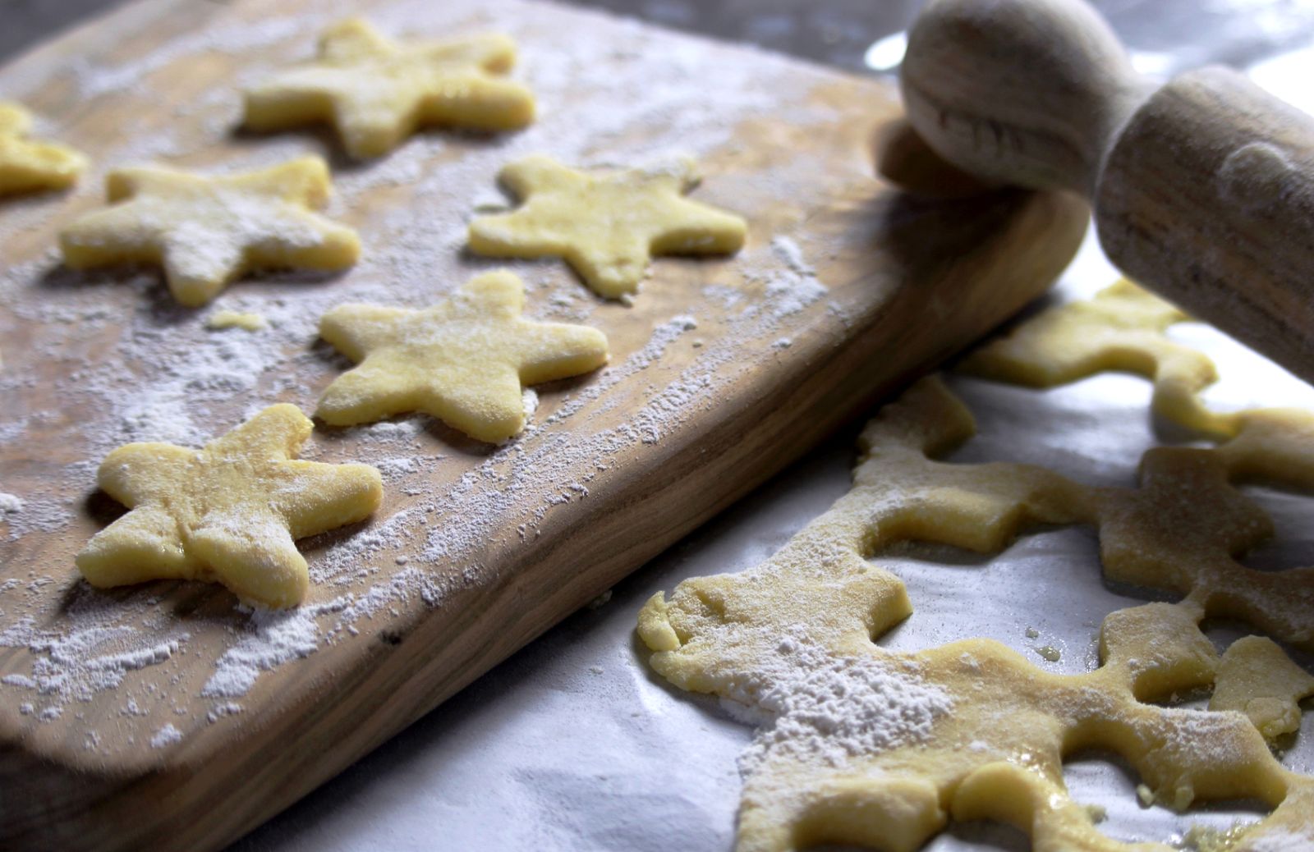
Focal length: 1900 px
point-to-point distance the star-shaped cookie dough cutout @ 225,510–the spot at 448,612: 2in
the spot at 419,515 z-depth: 16in
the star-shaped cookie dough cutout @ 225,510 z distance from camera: 16in
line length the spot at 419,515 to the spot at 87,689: 3in
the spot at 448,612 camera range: 15in
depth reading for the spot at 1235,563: 16in
